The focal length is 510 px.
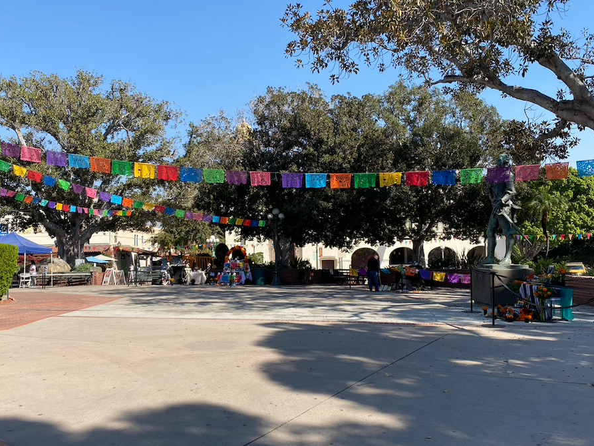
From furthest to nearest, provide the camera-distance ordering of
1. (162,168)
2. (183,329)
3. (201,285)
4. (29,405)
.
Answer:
(201,285) > (162,168) > (183,329) > (29,405)

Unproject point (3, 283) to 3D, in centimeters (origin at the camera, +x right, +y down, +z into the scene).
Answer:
(-897, 184, 1560)

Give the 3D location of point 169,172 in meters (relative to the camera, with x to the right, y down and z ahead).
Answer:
(-4.27, -1.69, 17.14)

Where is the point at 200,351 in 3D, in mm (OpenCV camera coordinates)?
(-1518, 2016, 8023)

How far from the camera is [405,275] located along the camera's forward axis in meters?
21.7

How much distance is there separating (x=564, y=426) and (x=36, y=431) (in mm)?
4729

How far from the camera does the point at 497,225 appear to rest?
49.3 ft

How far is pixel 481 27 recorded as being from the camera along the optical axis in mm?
11013

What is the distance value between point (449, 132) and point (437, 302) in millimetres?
10729

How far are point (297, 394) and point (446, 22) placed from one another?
957 cm

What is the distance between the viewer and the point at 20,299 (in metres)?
17.7

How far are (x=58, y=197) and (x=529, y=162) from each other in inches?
959

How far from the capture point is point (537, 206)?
3015 centimetres

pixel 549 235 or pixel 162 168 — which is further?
pixel 549 235

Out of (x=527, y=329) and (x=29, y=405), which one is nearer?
(x=29, y=405)

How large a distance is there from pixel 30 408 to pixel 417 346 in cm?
573

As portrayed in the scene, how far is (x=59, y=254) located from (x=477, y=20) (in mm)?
30238

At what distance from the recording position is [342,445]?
4139 mm

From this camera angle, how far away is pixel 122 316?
1284 centimetres

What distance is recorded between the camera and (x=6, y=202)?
2972cm

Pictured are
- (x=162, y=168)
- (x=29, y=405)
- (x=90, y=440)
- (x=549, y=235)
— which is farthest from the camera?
(x=549, y=235)

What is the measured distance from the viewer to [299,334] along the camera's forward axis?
9664 millimetres

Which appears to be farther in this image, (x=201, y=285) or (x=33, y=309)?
(x=201, y=285)
